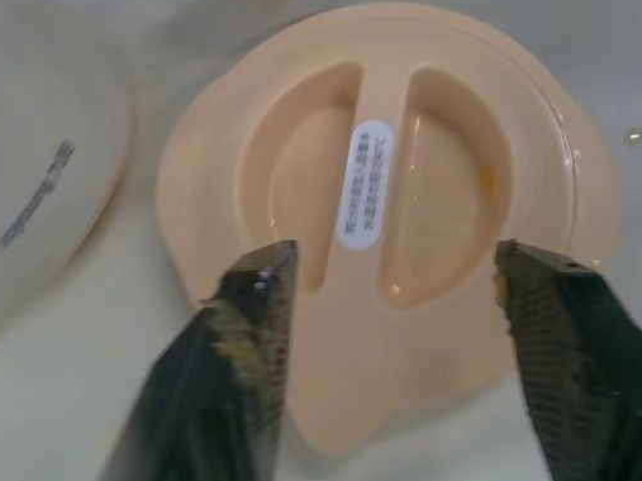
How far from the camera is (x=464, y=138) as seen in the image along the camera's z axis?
0.15m

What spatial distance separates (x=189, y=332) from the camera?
72mm

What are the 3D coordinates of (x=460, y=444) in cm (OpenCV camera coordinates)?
(3.9, 5.7, 13.8)

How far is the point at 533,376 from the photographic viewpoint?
0.274 feet

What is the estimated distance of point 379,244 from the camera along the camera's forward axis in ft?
0.46

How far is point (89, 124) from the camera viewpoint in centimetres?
16.2

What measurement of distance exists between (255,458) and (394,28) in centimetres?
13.4

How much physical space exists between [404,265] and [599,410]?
82mm

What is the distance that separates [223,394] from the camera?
0.06 metres

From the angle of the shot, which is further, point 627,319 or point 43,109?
point 43,109

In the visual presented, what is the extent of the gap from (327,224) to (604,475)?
100mm

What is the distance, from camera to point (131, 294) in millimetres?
176

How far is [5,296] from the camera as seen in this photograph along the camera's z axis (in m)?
0.17

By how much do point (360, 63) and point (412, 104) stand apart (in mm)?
21

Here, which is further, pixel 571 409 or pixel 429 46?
pixel 429 46

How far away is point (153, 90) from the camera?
19.3 cm

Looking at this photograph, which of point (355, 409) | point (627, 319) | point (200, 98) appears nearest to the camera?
point (627, 319)

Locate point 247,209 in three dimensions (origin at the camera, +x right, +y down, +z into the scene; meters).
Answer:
(-0.022, -0.009, 0.151)

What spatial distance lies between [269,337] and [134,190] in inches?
5.03

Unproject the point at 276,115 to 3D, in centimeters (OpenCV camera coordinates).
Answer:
(-1.4, -4.0, 16.0)

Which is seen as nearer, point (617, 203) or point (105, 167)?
point (617, 203)

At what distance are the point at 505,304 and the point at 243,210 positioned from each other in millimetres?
82

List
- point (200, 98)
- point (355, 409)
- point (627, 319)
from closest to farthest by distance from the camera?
point (627, 319)
point (355, 409)
point (200, 98)
